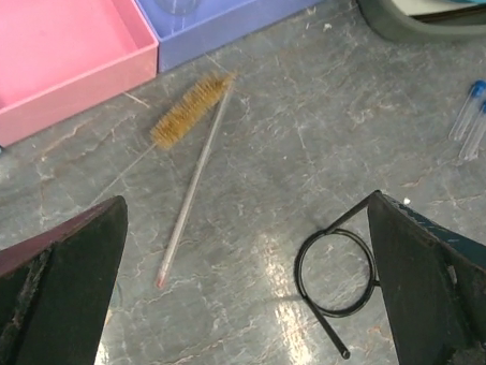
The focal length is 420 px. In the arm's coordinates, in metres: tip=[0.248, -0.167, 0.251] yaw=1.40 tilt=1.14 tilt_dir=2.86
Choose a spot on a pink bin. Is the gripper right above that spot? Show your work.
Pink bin: pixel (34, 31)
Going straight down, the gripper lands at: (188, 240)
Gap right in the picture ≈ -0.145 m
Gap up in the picture ≈ 0.184 m
Picture right, in the arm's axes = (cos(yaw), sin(yaw)) = (cos(1.40), sin(1.40)) = (0.170, 0.985)
Picture up, in the arm's axes = (-sin(yaw), cos(yaw)) = (-0.985, 0.170)
Move = gap right × picture right + gap up × picture up = -0.145 × (0.170, 0.985) + 0.184 × (-0.985, 0.170) = (-0.206, -0.112) m
Goal = tip + move = (0.248, -0.167) + (-0.206, -0.112) = (0.042, -0.279) m
Distance to move = √((-0.206)² + (-0.112)²) = 0.234 m
Lined up (within 0.02 m)? 0.234 ≥ 0.02, so no
